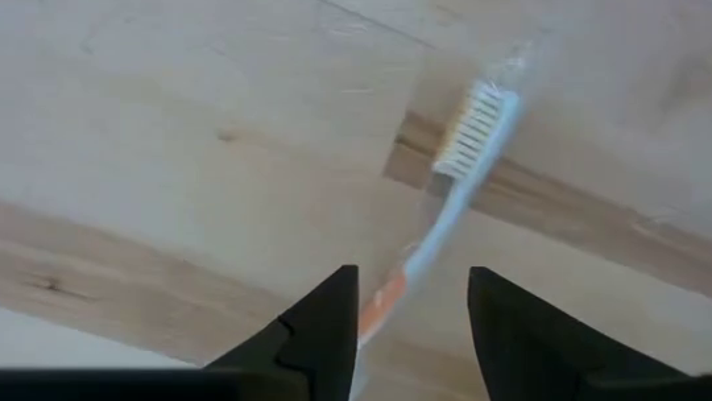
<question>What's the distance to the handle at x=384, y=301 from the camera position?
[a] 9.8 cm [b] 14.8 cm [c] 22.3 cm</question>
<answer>[b] 14.8 cm</answer>
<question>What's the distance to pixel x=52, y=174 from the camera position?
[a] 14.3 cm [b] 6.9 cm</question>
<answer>[a] 14.3 cm</answer>
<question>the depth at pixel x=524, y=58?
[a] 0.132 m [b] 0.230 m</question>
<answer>[a] 0.132 m</answer>
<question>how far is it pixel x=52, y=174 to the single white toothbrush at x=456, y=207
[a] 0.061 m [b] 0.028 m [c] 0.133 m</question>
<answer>[c] 0.133 m</answer>
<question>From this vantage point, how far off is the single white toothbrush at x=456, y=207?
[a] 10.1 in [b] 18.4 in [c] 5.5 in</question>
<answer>[c] 5.5 in</answer>
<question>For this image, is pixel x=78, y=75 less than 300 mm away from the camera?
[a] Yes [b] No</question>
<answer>[a] Yes</answer>
